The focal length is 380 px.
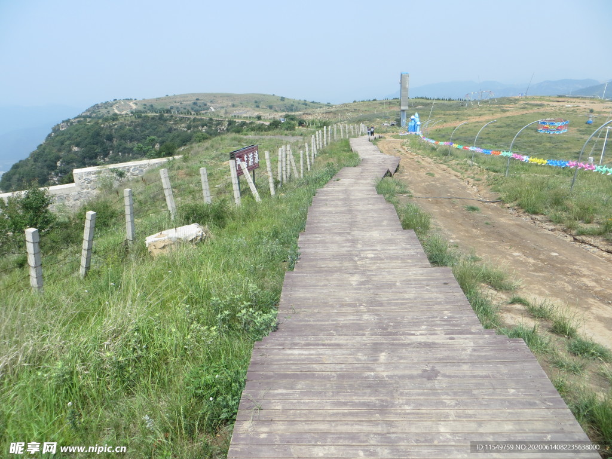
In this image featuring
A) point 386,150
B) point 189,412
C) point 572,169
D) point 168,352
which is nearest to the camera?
point 189,412

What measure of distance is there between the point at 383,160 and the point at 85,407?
14.5m

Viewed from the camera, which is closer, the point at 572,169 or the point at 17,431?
the point at 17,431

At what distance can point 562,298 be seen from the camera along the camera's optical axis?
5379mm

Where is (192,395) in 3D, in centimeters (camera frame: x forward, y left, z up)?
(301, 91, -133)

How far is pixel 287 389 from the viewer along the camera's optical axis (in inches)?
114

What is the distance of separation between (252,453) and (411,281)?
2894 mm

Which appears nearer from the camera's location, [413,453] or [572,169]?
[413,453]

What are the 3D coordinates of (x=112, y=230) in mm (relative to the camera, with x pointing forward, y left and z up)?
(9516, 4900, -23)

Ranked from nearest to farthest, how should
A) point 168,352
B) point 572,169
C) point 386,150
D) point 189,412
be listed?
point 189,412
point 168,352
point 572,169
point 386,150

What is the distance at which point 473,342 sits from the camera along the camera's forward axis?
343 centimetres

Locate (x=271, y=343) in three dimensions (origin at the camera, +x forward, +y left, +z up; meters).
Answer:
(3.49, 0.32, -1.06)

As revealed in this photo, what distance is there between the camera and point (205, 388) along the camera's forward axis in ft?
9.99

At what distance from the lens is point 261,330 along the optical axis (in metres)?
3.73

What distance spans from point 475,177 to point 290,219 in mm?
9692

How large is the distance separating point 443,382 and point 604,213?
7.99 meters

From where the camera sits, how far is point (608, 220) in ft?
25.9

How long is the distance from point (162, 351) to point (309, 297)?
1.64 m

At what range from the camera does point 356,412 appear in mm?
2662

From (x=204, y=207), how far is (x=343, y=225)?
3.30 m

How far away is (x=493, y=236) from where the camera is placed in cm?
830

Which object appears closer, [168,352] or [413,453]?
[413,453]

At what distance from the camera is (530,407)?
2695 mm
